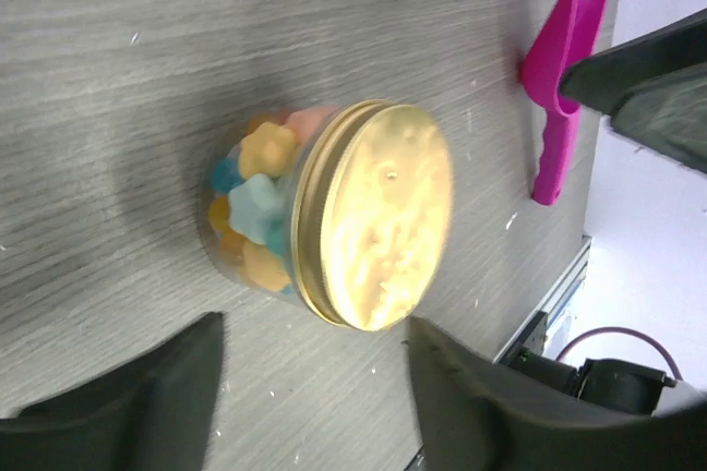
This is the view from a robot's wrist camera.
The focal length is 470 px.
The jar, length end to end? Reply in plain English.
The real-world length of the jar comes to approximately 10.0 centimetres.
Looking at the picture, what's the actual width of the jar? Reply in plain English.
To fit around the jar, the fingers should spread 6.7 centimetres.
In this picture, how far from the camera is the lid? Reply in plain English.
Seen from the camera, the lid lies at a depth of 15.4 centimetres.
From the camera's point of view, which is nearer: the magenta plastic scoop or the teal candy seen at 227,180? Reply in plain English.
Of the two, the magenta plastic scoop and the teal candy seen at 227,180, the one nearest the camera is the teal candy.
